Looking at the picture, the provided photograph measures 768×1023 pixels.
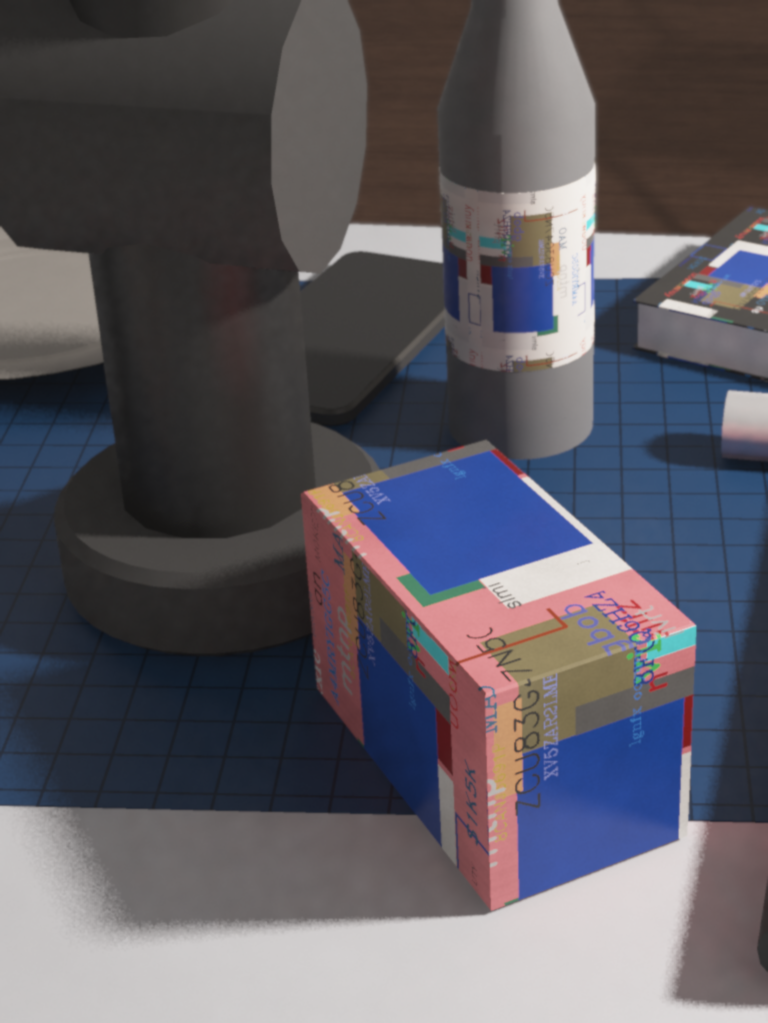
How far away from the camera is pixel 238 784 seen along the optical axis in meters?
0.611

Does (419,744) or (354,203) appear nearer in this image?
(419,744)

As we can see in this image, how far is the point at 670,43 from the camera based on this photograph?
3748mm

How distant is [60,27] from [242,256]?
9.0cm

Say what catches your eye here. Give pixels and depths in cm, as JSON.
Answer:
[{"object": "box", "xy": [501, 668], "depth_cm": 52.4}]

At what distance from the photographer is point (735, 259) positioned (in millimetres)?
875

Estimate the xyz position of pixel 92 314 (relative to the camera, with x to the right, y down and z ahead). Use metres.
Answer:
(-0.138, -0.093, 0.906)

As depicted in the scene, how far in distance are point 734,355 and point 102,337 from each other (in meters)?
0.303

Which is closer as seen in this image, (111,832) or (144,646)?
(111,832)

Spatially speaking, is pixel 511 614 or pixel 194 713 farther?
pixel 194 713

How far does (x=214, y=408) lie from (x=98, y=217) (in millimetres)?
77

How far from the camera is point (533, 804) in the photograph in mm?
542

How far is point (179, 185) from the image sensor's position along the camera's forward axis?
1.928ft

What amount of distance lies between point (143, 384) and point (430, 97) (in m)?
3.001

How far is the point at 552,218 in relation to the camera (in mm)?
725

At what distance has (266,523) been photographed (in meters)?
0.674

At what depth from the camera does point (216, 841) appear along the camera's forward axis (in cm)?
58.9

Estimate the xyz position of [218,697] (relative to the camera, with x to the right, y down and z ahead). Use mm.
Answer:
(-56, 63, 650)
